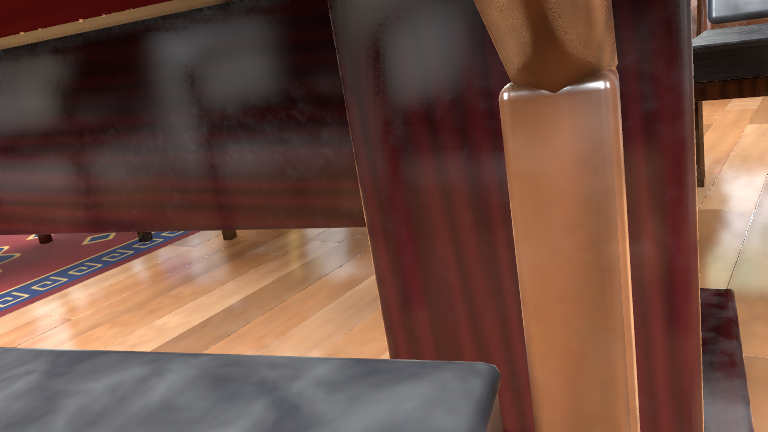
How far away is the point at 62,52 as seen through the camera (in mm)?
1314

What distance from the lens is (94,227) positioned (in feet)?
4.713

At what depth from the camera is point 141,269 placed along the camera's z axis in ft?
7.112

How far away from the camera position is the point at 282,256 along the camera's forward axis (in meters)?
2.061

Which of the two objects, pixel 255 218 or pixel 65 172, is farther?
pixel 65 172

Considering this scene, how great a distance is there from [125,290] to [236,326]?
1.919 feet

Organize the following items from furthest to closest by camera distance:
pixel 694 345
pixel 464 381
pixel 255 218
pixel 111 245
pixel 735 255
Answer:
pixel 111 245 → pixel 735 255 → pixel 255 218 → pixel 694 345 → pixel 464 381

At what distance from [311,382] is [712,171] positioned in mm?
2246

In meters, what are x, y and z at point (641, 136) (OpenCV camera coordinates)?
(0.273, -0.084, 0.693)

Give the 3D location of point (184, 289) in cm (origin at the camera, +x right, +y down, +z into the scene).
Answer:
(-58.1, 21.4, 190.7)

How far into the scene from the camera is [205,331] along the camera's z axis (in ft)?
5.205

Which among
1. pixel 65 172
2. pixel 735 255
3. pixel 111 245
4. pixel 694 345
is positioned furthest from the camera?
pixel 111 245

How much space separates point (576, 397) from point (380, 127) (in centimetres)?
60.4

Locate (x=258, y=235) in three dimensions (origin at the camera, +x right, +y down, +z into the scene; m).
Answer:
(-0.449, 0.070, 2.342)

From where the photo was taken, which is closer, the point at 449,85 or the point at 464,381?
the point at 464,381

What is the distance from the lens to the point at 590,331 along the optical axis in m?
0.231

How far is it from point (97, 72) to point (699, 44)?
132.0 cm

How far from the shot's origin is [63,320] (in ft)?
5.963

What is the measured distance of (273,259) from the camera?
204.6cm

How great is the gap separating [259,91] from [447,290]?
534 mm

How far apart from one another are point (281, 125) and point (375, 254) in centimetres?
39.1

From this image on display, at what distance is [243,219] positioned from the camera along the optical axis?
125.9cm

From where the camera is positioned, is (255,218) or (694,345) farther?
(255,218)
